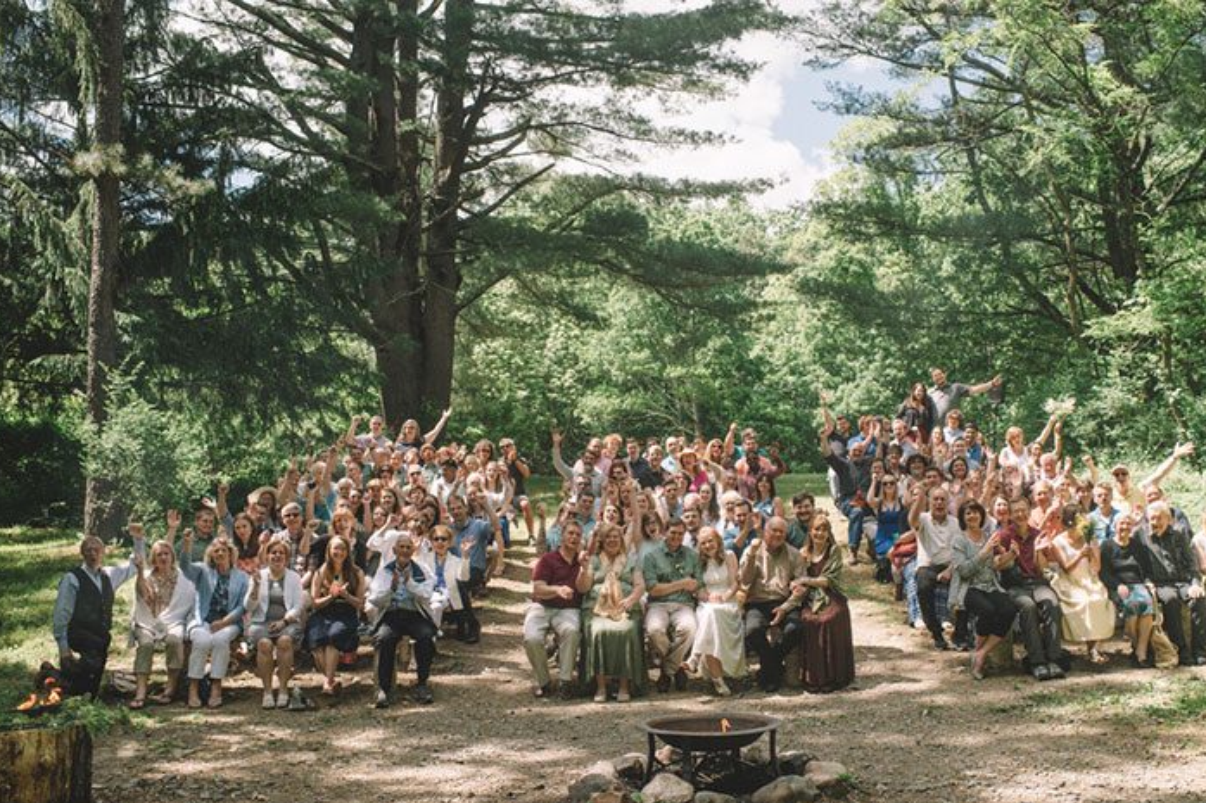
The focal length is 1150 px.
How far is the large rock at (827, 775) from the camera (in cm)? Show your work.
Edge pixels: (803, 773), (851, 778)
Real span ≈ 26.2 cm
Span in pixels = sqrt((851 - 803)^2 + (778 - 773)^2) = 48 px
Depth = focal length * real span / span in pixels = 1150 * 26.2 / 48 = 627.7 cm
